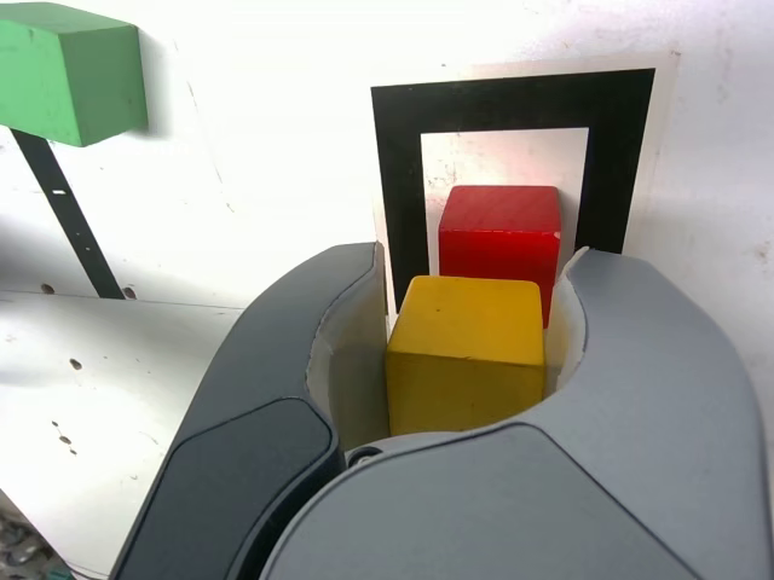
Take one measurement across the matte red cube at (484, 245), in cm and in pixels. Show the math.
Physical span ≈ 4.1 cm
Opposite edges: (438, 237), (558, 258)
Span in pixels = √((558 - 438)² + (258 - 237)²) = 122 px
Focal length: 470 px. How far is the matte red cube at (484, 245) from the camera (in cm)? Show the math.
Depth = focal length · physical span / span in pixels = 470 · 4.1 / 122 = 15.8 cm
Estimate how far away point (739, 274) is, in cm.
18.3
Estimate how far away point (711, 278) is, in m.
0.187
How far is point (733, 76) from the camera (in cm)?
14.9
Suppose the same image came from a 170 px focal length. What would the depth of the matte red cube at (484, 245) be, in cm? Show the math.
Depth = focal length · physical span / span in pixels = 170 · 4.1 / 122 = 5.7 cm
